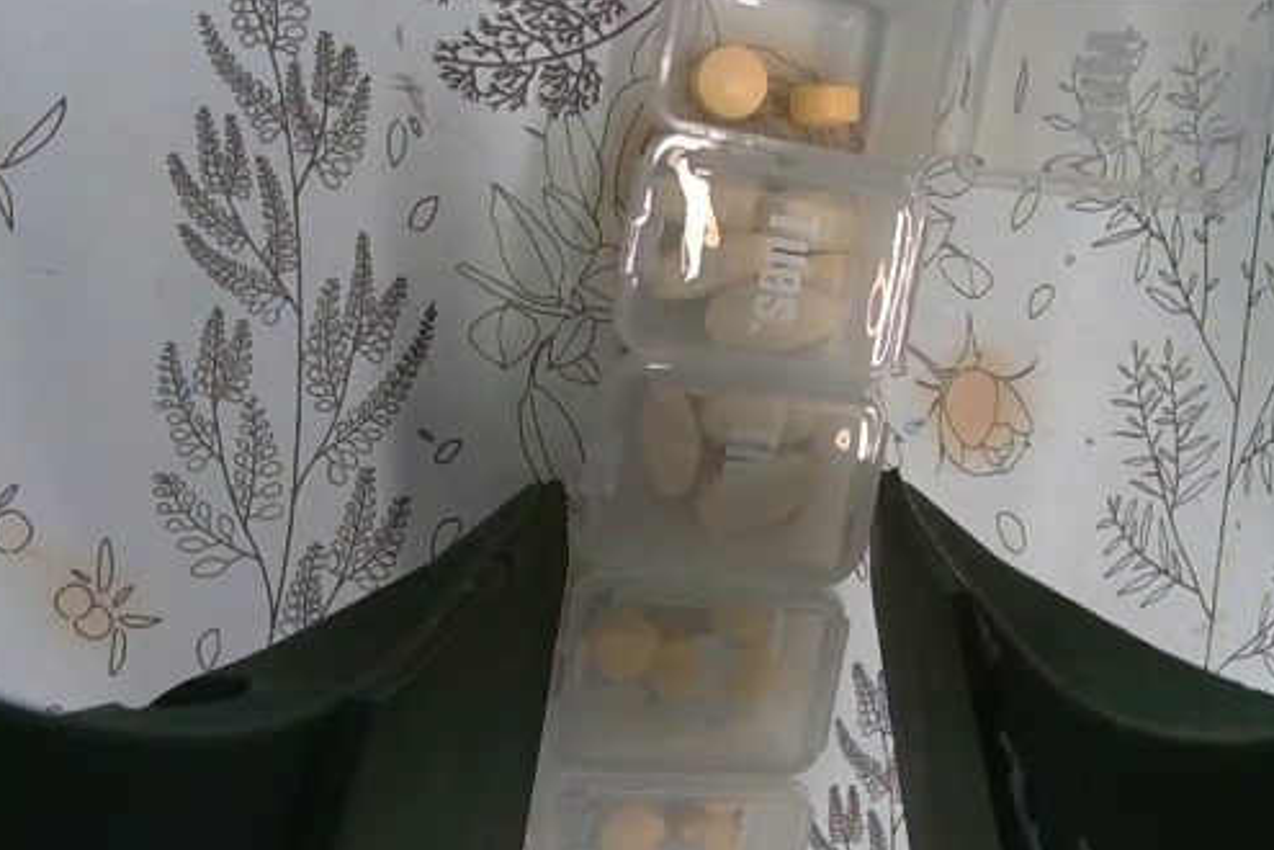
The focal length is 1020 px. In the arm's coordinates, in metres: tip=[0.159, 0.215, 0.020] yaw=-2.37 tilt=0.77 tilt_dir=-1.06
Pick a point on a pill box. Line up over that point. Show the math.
Pill box: pixel (727, 477)
Going straight down, the gripper lands at: (717, 501)
Error right in the image ≈ -0.001 m
Error up in the image ≈ 0.005 m
Image right, in the arm's axes = (cos(yaw), sin(yaw)) = (cos(-2.37), sin(-2.37)) = (-0.717, -0.697)
Image up, in the arm's axes = (-sin(yaw), cos(yaw)) = (0.697, -0.717)
Move = error right × image right + error up × image up = -0.001 × (-0.717, -0.697) + 0.005 × (0.697, -0.717) = (0.004, -0.003) m
Goal = tip + move = (0.159, 0.215) + (0.004, -0.003) = (0.163, 0.212) m
Length of the move = √(0.004² + (-0.003)²) = 0.005 m
Lined up before the move (within 0.02 m)? 0.005 < 0.02, so yes
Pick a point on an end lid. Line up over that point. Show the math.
End lid: pixel (1113, 78)
Going straight down, the gripper lands at: (717, 501)
Error right in the image ≈ 0.068 m
Error up in the image ≈ 0.064 m
Image right, in the arm's axes = (cos(yaw), sin(yaw)) = (cos(-2.37), sin(-2.37)) = (-0.717, -0.697)
Image up, in the arm's axes = (-sin(yaw), cos(yaw)) = (0.697, -0.717)
Move = error right × image right + error up × image up = 0.068 × (-0.717, -0.697) + 0.064 × (0.697, -0.717) = (-0.004, -0.093) m
Goal = tip + move = (0.159, 0.215) + (-0.004, -0.093) = (0.155, 0.122) m
Length of the move = √((-0.004)² + (-0.093)²) = 0.093 m
Lined up before the move (within 0.02 m)? 0.093 ≥ 0.02, so no
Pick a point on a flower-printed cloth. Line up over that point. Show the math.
Flower-printed cloth: pixel (238, 130)
Going straight down, the gripper lands at: (717, 501)
Error right in the image ≈ -0.064 m
Error up in the image ≈ 0.053 m
Image right, in the arm's axes = (cos(yaw), sin(yaw)) = (cos(-2.37), sin(-2.37)) = (-0.717, -0.697)
Image up, in the arm's axes = (-sin(yaw), cos(yaw)) = (0.697, -0.717)
Move = error right × image right + error up × image up = -0.064 × (-0.717, -0.697) + 0.053 × (0.697, -0.717) = (0.083, 0.007) m
Goal = tip + move = (0.159, 0.215) + (0.083, 0.007) = (0.242, 0.222) m
Length of the move = √(0.083² + 0.007²) = 0.083 m
Lined up before the move (within 0.02 m)? 0.083 ≥ 0.02, so no
